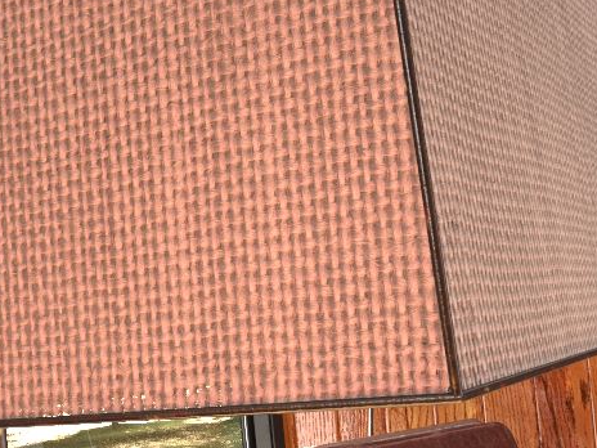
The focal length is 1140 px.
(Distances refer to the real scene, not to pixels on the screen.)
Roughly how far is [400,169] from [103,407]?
0.09 m

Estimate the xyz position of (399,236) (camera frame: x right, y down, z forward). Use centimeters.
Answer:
(2, 0, 24)

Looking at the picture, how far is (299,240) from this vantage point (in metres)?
0.25

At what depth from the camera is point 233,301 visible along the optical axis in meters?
0.26

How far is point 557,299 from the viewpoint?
32 cm

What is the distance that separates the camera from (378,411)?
8.64 feet

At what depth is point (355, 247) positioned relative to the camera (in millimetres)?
244

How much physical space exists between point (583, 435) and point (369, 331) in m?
2.30

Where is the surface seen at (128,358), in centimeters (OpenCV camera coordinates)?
(-4, 3, 27)

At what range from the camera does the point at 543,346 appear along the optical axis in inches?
11.7

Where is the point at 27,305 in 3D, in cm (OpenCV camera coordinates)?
(-7, 2, 28)

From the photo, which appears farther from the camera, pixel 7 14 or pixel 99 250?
pixel 7 14

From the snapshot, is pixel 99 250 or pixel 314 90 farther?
pixel 99 250

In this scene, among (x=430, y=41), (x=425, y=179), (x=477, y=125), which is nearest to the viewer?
(x=425, y=179)

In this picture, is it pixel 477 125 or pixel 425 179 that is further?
pixel 477 125

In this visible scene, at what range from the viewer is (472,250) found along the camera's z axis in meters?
0.26

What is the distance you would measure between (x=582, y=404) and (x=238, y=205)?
7.52ft

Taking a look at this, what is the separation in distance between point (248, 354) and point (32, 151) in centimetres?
8

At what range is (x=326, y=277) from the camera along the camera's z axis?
0.81 ft

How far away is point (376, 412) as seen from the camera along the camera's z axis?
2.64 metres

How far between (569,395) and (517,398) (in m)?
0.11

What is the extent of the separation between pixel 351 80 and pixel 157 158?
5 centimetres

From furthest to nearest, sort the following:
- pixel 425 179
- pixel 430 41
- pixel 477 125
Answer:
1. pixel 477 125
2. pixel 430 41
3. pixel 425 179
